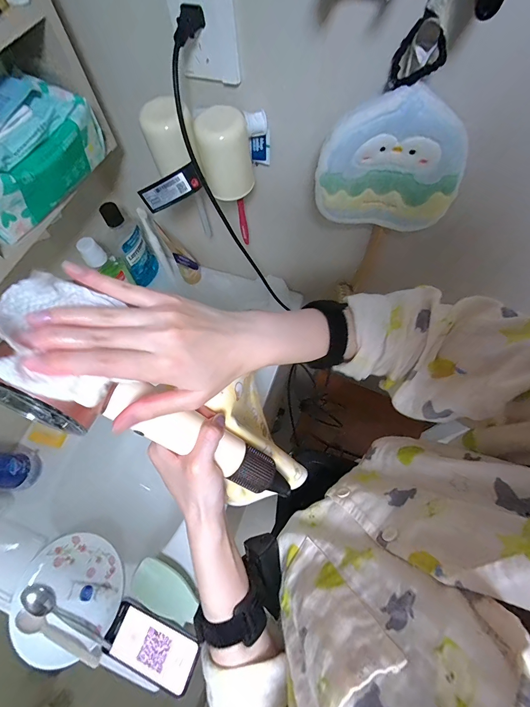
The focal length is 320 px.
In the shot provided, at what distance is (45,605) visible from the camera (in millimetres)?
551

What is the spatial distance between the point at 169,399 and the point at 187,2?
18.20 inches

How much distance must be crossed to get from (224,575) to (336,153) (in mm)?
465

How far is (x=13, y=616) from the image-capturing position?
0.537 m

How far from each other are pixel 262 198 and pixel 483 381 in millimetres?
523

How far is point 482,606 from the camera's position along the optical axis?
192 millimetres

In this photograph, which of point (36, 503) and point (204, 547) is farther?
point (36, 503)

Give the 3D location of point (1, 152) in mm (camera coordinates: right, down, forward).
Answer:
(-308, -235, 374)

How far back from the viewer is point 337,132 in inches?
15.19

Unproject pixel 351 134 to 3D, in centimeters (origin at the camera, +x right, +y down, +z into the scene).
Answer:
(10.0, -25.5, 37.3)

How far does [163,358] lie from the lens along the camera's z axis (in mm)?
203

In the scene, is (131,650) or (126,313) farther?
(131,650)

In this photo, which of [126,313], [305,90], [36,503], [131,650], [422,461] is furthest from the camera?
[36,503]

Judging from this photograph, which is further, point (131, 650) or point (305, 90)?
point (131, 650)

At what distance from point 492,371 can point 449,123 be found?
0.295 meters

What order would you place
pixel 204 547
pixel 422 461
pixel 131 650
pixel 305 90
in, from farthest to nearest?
pixel 131 650 → pixel 305 90 → pixel 422 461 → pixel 204 547

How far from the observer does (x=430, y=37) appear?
30.8 centimetres

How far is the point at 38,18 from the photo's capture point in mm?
378

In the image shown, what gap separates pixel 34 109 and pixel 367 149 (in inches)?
16.39

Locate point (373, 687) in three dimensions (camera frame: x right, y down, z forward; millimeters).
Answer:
(64, 198, 189)

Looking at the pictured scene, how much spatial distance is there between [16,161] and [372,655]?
1.923 ft

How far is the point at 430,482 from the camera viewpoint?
11.98 inches

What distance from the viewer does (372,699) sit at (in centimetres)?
18.4
